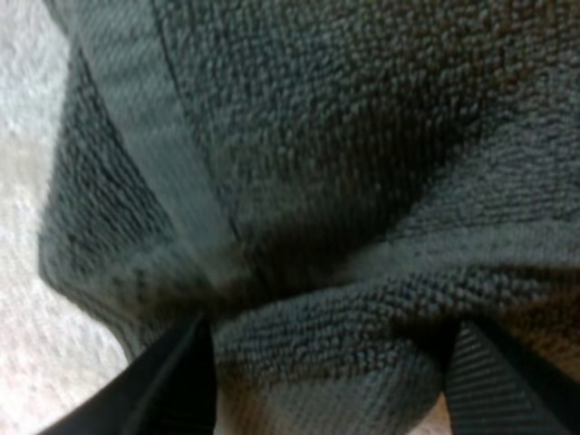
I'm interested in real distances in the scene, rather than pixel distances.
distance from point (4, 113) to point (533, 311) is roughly 16 centimetres
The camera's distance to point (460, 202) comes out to 12 centimetres.
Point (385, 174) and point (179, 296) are 6 centimetres apart.
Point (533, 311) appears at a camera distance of 11 centimetres.
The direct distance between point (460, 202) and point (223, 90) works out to 5 centimetres.
